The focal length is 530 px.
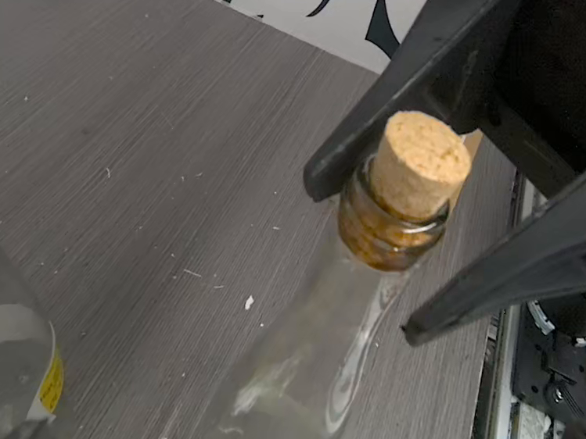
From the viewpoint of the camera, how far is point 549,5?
0.448 feet

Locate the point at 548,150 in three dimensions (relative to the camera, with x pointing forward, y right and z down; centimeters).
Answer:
(16.2, 8.0, -2.1)

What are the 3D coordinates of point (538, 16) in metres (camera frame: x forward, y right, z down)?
(0.141, 0.069, -0.054)

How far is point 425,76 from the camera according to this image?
0.137m

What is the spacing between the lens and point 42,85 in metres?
0.574

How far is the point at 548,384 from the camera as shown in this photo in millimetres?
476

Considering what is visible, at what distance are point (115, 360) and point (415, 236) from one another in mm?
345

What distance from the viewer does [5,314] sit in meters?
0.252

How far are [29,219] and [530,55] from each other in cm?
45.0

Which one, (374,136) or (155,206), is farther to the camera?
(155,206)

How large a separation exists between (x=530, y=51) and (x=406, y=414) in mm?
353

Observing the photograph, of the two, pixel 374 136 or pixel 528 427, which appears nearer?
pixel 374 136

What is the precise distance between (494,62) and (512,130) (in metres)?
0.024

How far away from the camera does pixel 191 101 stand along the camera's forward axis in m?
0.604

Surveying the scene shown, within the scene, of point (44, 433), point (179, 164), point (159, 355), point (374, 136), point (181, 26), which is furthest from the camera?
point (181, 26)

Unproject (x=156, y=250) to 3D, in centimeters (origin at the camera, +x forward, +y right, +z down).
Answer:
(48.4, -12.3, 2.3)

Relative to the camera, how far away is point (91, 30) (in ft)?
2.110

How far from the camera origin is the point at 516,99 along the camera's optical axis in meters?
0.163

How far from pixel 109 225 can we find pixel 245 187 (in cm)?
13.7

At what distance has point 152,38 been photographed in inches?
25.89

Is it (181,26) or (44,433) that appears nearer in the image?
(44,433)

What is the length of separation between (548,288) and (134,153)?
18.79 inches

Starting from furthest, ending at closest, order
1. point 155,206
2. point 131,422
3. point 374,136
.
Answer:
point 155,206 → point 131,422 → point 374,136
